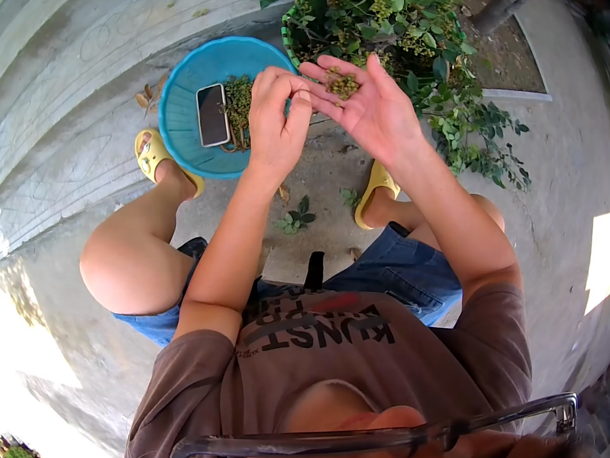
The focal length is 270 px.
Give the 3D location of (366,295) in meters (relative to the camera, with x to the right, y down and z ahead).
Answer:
(0.093, 0.097, 0.378)

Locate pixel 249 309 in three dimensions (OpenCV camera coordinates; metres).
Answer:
(-0.086, 0.128, 0.398)

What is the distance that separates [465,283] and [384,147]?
0.716 feet

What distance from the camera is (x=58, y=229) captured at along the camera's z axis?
2.832 feet

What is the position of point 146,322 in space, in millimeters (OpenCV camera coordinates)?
(-223, 134, 309)

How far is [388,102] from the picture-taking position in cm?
24.1

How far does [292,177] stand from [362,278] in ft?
1.509

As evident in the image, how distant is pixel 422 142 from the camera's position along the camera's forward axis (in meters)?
0.250

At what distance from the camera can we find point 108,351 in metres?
1.014

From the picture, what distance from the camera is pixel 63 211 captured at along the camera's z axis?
0.687 m

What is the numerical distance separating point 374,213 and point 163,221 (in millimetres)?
558

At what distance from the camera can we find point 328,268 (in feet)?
2.915

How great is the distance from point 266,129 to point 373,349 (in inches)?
9.99

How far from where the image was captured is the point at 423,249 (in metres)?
0.402

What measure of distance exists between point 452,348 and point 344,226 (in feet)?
2.109

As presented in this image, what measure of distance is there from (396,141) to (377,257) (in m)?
0.269

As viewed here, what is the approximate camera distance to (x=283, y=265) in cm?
88.6

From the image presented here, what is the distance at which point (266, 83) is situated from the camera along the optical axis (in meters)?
0.241
